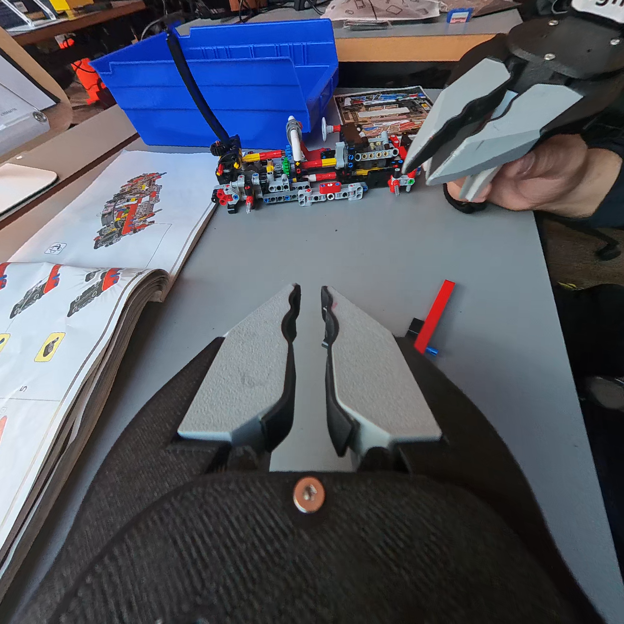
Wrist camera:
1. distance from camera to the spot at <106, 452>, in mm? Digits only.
163
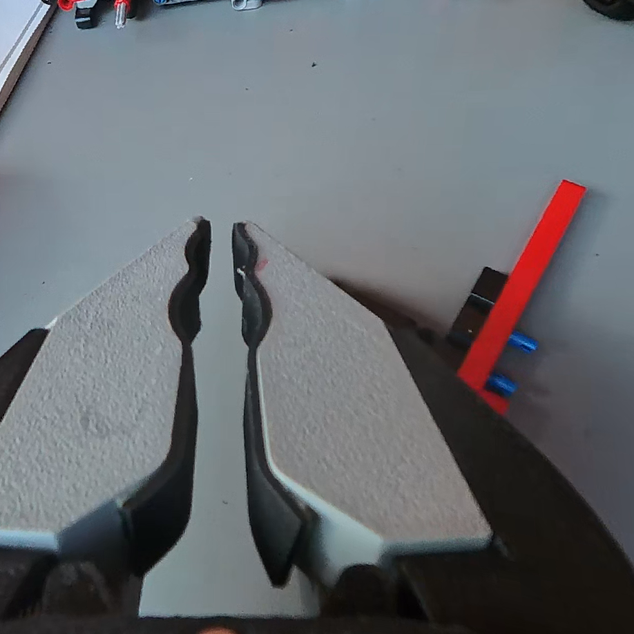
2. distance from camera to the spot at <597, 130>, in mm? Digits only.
235
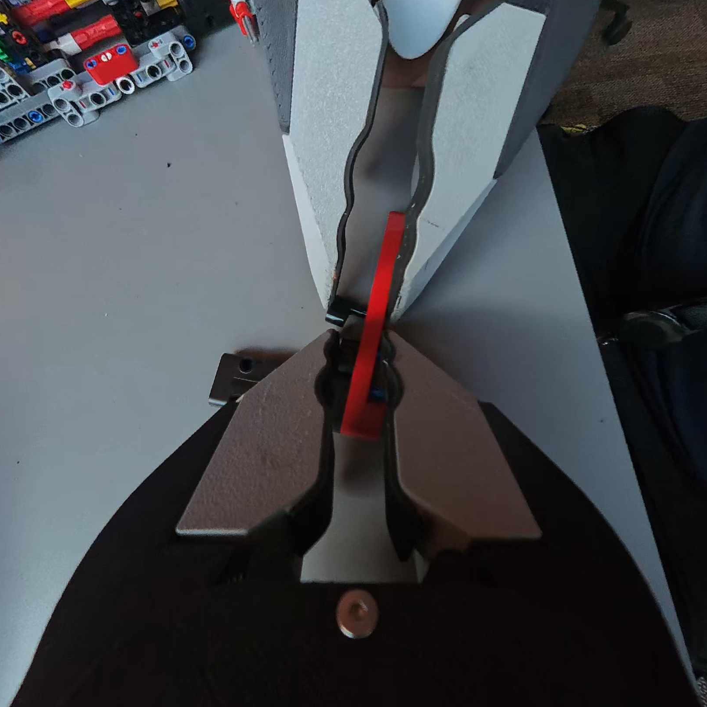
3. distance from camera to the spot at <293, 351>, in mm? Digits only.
157
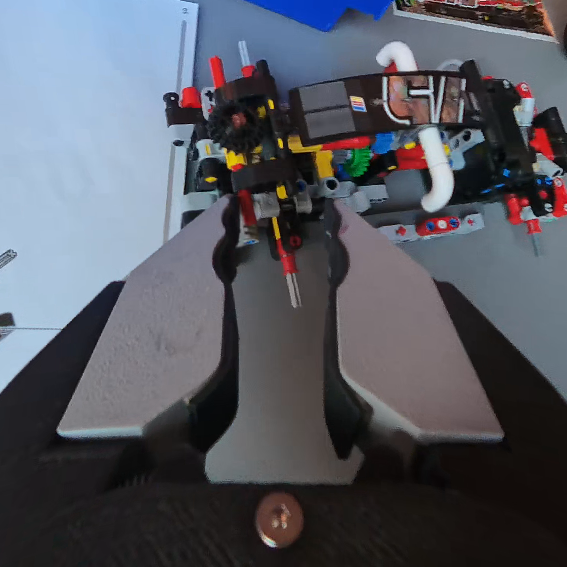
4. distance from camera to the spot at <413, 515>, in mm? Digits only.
54
